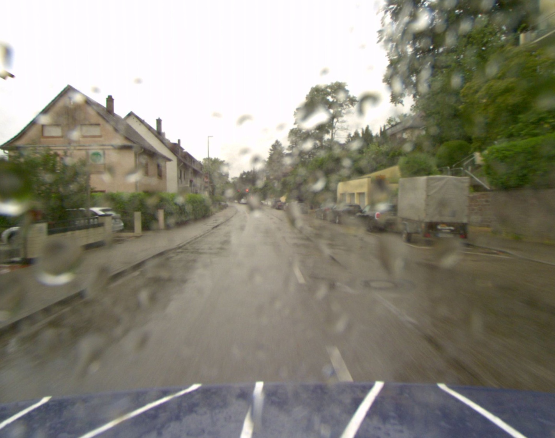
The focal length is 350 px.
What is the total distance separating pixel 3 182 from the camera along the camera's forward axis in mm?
11468

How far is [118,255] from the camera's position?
36.2 ft

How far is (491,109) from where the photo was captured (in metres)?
16.1

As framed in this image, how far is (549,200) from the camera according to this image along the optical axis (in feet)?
38.6

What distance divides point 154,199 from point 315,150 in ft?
153

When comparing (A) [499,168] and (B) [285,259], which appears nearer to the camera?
(B) [285,259]

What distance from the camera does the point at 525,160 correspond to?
1223cm

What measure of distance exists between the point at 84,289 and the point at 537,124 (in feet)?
53.8

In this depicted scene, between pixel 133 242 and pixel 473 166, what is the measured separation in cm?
2086

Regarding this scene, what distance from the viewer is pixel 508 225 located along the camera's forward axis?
13810 mm

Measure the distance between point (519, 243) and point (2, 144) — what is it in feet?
111

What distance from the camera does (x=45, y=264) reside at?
8.97m

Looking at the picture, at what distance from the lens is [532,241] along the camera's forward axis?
12.7m

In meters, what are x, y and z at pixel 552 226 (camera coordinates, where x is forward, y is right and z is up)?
(11.73, 8.67, -0.21)

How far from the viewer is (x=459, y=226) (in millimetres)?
11873

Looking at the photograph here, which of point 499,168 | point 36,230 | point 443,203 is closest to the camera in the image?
point 36,230

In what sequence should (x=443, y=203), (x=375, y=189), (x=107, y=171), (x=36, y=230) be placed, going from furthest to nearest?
1. (x=375, y=189)
2. (x=107, y=171)
3. (x=443, y=203)
4. (x=36, y=230)

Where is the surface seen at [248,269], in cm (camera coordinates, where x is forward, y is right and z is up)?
(875, -75, -122)

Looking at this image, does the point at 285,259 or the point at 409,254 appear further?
the point at 409,254

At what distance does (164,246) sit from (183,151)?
39.4 meters

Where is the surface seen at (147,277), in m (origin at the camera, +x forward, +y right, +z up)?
(8.11, -3.03, -1.34)

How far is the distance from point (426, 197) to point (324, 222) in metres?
17.3

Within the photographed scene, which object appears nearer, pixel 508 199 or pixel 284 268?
pixel 284 268
